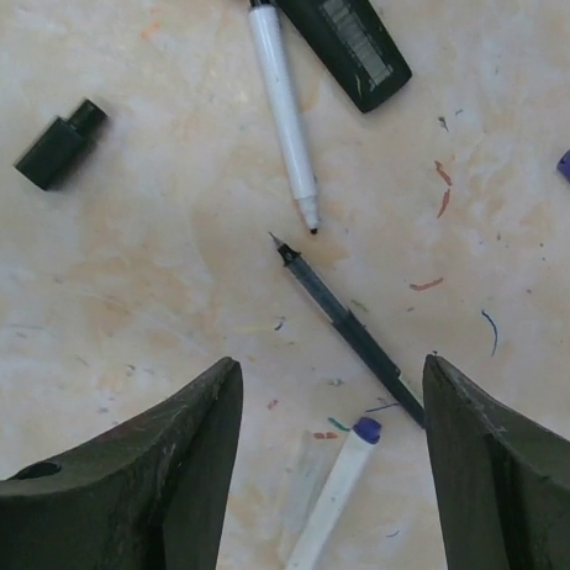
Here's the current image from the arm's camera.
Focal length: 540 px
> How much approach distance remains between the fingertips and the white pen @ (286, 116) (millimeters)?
95 millimeters
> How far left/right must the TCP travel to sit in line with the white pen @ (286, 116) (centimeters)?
Left 1.8 centimeters
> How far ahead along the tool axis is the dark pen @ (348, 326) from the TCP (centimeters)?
5.1 centimeters
